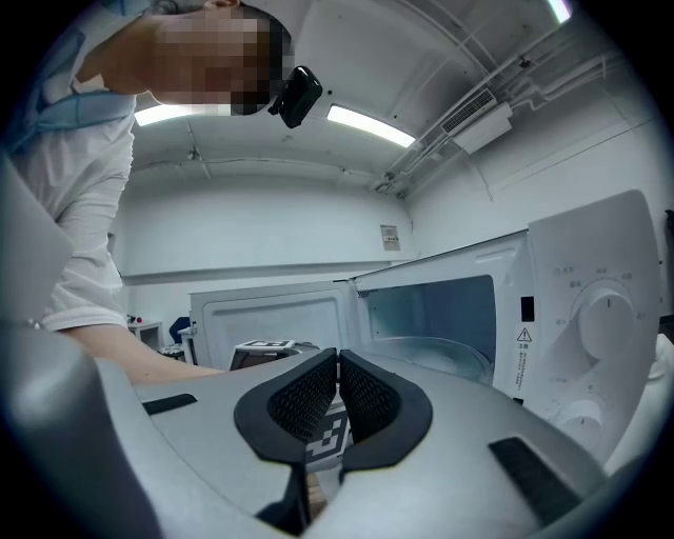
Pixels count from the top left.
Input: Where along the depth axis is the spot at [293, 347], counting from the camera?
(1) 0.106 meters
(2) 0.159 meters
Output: 2
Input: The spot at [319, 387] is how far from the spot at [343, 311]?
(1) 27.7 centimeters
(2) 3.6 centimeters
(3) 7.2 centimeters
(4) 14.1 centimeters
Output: 1
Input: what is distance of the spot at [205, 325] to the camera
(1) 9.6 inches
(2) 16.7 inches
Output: 1
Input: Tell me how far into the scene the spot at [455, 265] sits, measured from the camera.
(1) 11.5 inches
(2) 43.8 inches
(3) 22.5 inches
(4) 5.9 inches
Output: 4
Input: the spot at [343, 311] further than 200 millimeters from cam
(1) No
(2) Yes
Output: 2
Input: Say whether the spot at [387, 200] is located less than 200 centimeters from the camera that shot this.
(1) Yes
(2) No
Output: 2
